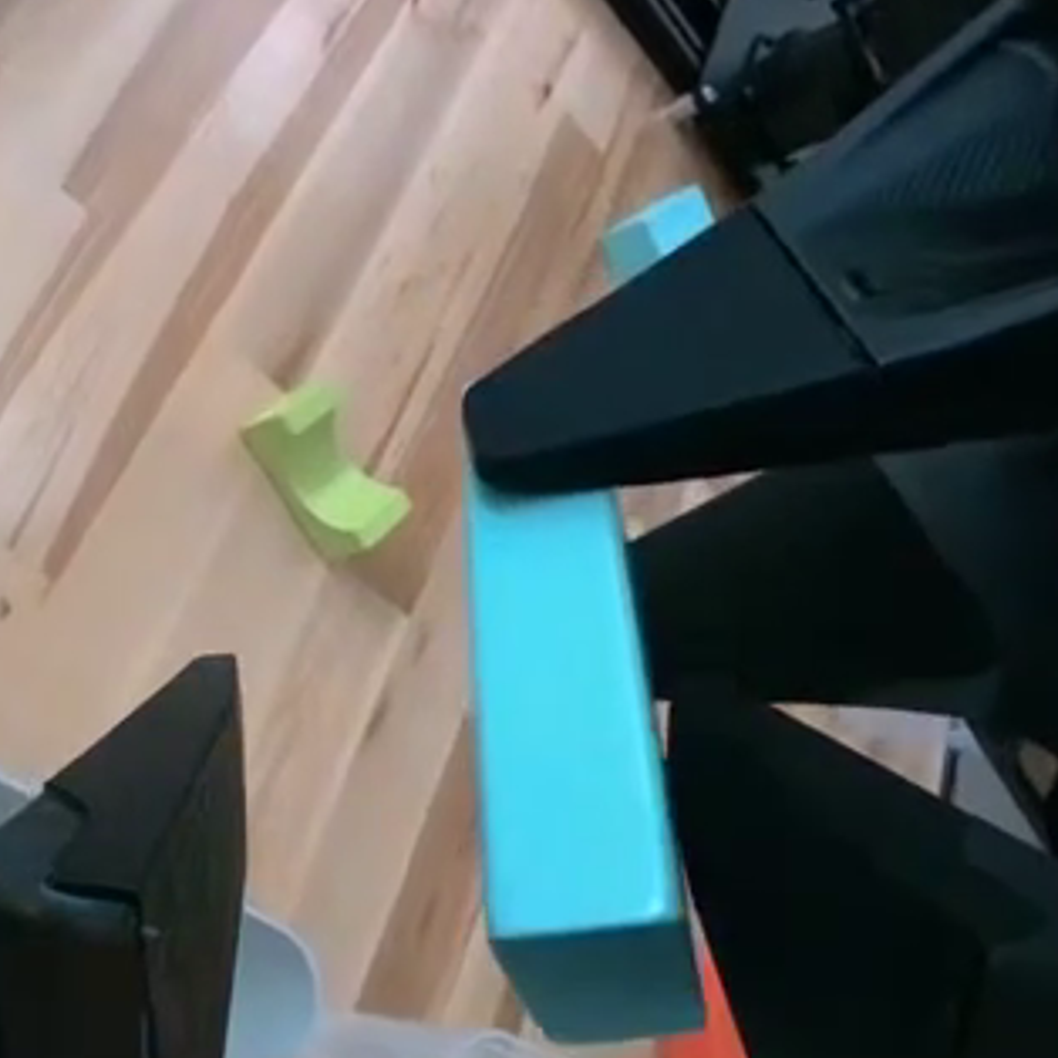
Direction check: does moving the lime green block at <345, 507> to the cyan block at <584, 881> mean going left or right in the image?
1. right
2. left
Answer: 1. right
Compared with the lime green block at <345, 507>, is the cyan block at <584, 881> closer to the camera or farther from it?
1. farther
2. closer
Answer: 2. closer
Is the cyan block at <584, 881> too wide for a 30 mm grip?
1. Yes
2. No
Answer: 2. No
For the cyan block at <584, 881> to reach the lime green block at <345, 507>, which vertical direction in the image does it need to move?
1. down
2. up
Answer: 2. up
